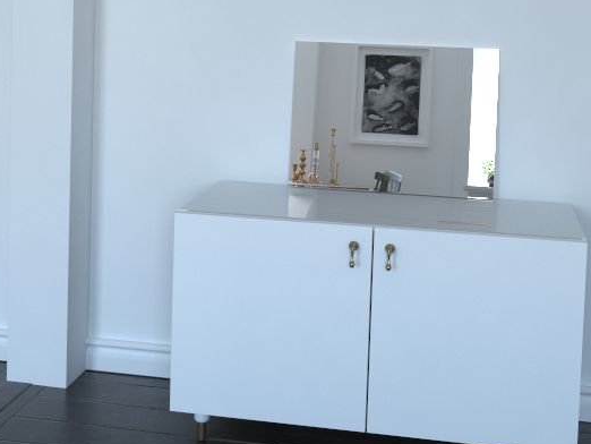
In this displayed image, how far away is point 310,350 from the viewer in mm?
3049

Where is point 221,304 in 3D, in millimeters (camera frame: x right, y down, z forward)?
(-223, 241, 3071)

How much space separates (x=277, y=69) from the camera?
3455mm

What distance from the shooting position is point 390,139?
340cm

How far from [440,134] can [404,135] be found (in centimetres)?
12

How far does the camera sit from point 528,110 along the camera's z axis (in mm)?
3333

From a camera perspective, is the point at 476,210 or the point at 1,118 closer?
the point at 1,118

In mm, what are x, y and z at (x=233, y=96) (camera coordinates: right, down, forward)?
(-218, -440, 3505)

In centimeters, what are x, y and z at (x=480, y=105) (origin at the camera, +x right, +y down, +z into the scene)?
(62, -39, 333)

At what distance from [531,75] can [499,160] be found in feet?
1.00

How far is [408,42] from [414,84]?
145 mm

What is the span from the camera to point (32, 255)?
11.6 ft

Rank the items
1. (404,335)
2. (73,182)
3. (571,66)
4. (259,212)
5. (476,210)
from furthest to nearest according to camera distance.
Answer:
(476,210) > (259,212) > (73,182) > (571,66) > (404,335)

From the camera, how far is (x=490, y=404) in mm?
2985

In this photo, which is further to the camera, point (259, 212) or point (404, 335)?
point (259, 212)

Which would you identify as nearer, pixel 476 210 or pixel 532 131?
pixel 532 131

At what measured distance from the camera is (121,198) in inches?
144

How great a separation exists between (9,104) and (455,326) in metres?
1.83

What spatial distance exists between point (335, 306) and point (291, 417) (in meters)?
0.37

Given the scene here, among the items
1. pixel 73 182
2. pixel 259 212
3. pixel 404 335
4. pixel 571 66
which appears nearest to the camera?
pixel 404 335

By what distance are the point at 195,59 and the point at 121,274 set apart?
0.84 meters

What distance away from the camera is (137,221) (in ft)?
12.0

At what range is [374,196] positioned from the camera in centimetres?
818
